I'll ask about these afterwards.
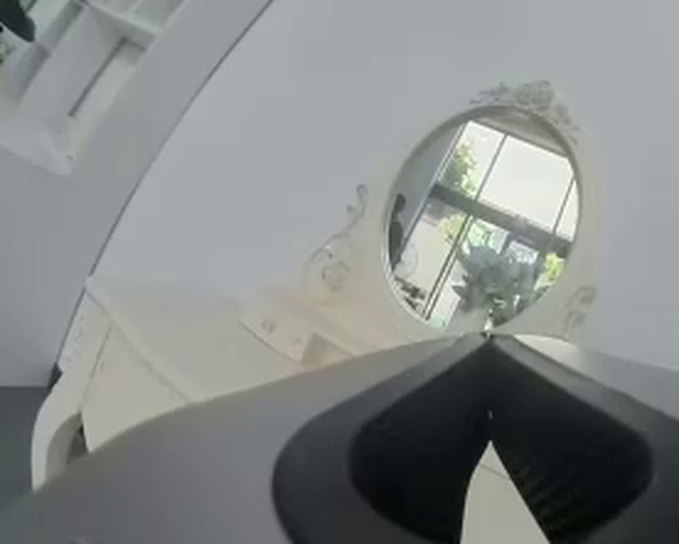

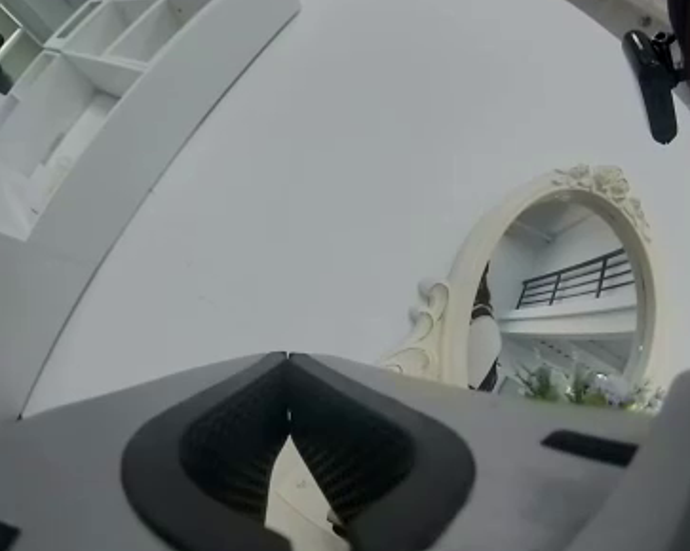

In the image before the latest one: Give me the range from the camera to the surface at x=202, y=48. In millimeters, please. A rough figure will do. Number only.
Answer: 1161
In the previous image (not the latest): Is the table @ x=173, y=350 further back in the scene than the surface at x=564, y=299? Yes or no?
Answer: Yes
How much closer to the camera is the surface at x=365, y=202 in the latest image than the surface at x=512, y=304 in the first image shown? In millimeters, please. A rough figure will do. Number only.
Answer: 142
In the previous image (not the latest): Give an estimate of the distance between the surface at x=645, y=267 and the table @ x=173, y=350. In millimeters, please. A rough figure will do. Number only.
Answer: 1216
